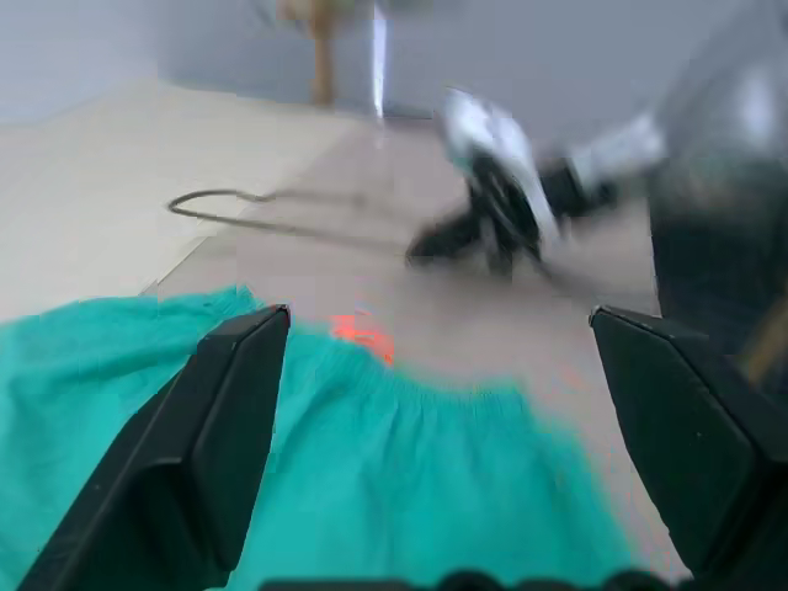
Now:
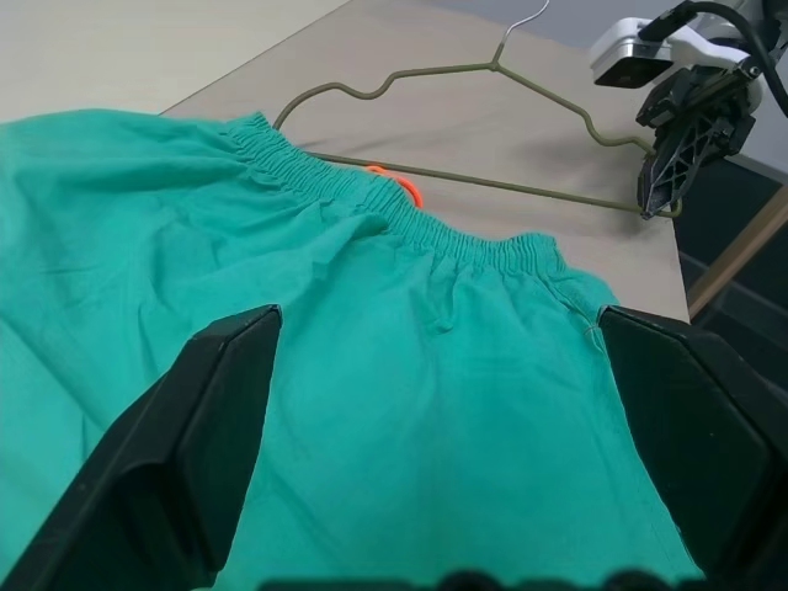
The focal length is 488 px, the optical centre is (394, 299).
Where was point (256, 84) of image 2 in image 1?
[252, 240]
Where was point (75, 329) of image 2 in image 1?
[50, 526]
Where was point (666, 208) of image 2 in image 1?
hidden
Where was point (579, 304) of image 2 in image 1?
[545, 450]
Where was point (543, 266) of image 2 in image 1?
[511, 411]
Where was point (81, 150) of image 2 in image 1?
[77, 341]
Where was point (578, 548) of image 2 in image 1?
out of view
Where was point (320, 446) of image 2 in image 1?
out of view
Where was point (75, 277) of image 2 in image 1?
[58, 469]
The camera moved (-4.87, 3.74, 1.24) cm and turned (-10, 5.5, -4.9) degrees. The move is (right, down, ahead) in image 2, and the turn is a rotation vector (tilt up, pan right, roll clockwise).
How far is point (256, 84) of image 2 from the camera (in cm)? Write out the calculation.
In image 1: (252, 240)
Lens distortion: small
Without the rotation = (252, 240) rotated by (10, -5.5, 4.9) degrees = (202, 132)
Disparity in x = 202 - 256 = -54 px
Pixels from centre = 202 - 394 = -192 px
Depth = (focal length × move right - pixels from centre × move ahead) / disparity = (488 × (-4.87) - (-192) × 1.24) / (-54) = (-2376.56 - (-238.08)) / (-54) = -2138.48 / (-54) = 39.6 cm
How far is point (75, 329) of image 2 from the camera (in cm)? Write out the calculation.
In image 1: (50, 526)
Lens distortion: small
Without the rotation = (50, 526) rotated by (10, -5.5, 4.9) degrees = (-17, 410)
Disparity in x = -17 - 75 = -92 px
Pixels from centre = -17 - 394 = -411 px
Depth = (focal length × move right - pixels from centre × move ahead) / disparity = (488 × (-4.87) - (-411) × 1.24) / (-92) = (-2376.56 - (-509.64)) / (-92) = -1866.92 / (-92) = 20.3 cm
